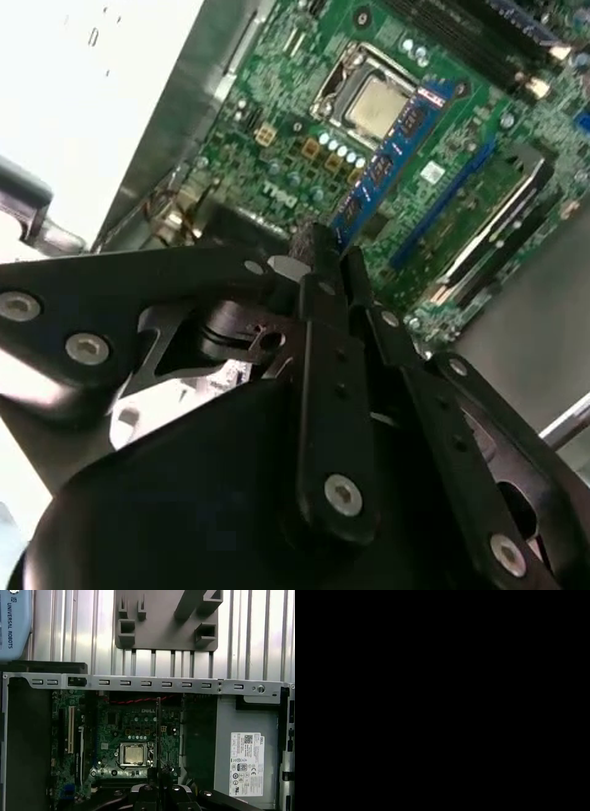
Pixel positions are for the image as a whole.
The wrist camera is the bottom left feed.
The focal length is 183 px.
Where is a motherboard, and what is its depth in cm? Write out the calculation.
Position in the image: (115, 723)
Edge pixels: (51, 747), (179, 750)
Size in pixels = √((179 − 51)² + (750 − 747)²) = 128 px
True size ≈ 24.3 cm
Depth = focal length × true size / size in pixels = 183 × 24.3 / 128 = 34.7 cm
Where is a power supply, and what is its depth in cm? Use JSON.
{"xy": [246, 760], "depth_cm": 21.9}
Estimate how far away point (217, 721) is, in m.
0.217
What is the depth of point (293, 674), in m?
0.382
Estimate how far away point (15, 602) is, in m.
0.316
